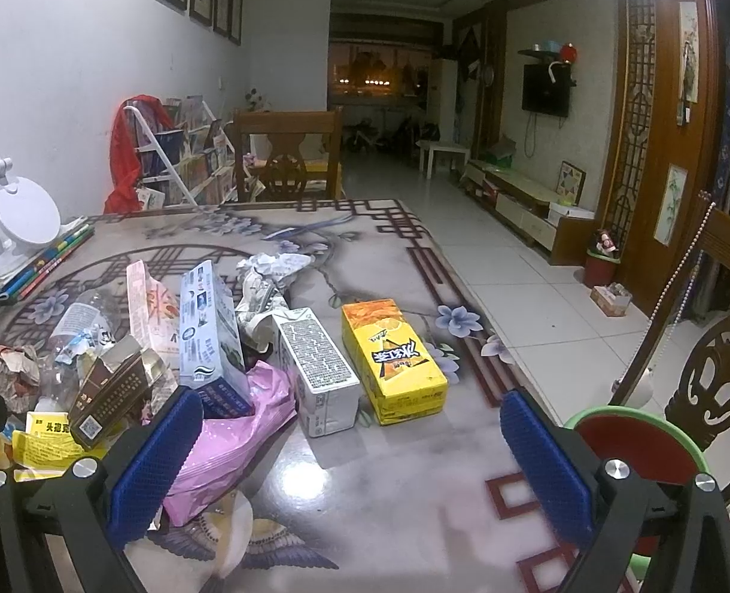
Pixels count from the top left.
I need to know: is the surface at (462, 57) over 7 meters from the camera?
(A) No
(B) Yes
(A)
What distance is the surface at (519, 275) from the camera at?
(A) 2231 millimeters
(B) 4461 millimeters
(A)
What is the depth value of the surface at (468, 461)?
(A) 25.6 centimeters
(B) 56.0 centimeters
(A)
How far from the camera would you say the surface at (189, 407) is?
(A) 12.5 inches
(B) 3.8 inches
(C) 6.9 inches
(B)
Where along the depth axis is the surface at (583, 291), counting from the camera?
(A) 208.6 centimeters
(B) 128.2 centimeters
(A)
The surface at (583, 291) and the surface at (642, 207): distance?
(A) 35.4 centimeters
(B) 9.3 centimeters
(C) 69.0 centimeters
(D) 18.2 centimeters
(C)
